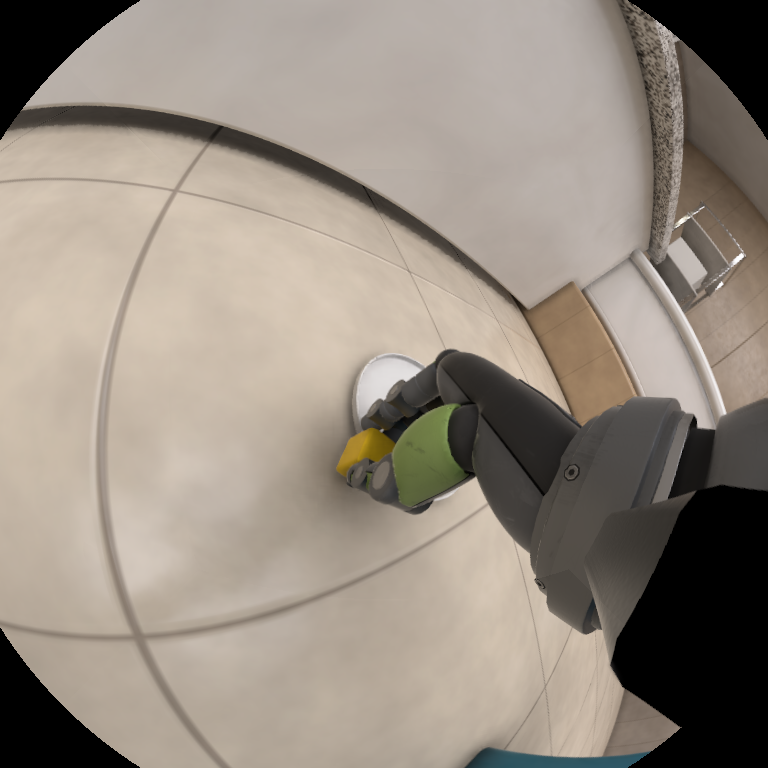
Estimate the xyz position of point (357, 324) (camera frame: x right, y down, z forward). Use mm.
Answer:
(-29, -66, 296)

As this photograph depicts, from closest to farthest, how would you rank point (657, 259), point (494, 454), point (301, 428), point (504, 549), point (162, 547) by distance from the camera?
point (494, 454), point (162, 547), point (301, 428), point (504, 549), point (657, 259)

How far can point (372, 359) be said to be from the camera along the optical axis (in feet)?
0.871

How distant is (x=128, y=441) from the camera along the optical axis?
107mm

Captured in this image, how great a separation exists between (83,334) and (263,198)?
29.7 cm

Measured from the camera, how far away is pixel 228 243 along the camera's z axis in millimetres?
221

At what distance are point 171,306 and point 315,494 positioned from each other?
7.00 inches

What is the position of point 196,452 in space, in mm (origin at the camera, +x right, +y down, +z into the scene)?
(-113, 41, 135)

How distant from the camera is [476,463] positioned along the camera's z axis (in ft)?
0.250

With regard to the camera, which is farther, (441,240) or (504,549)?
(441,240)

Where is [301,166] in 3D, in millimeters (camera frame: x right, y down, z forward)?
(-172, -454, 428)

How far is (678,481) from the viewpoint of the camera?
2.7 cm

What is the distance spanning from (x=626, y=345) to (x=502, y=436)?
4.694ft

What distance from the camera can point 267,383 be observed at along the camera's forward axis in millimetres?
192

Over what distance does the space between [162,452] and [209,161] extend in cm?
41.6

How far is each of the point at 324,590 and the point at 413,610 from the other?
8.6cm

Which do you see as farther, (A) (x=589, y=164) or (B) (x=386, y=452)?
(A) (x=589, y=164)

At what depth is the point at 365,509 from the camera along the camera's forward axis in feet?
0.643

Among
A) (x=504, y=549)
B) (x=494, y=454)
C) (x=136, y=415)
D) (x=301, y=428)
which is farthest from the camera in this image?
(x=504, y=549)

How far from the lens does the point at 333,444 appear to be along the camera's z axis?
20.6 cm

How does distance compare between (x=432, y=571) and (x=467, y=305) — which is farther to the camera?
(x=467, y=305)

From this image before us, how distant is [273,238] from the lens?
270mm

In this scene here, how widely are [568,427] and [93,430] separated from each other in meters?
0.221
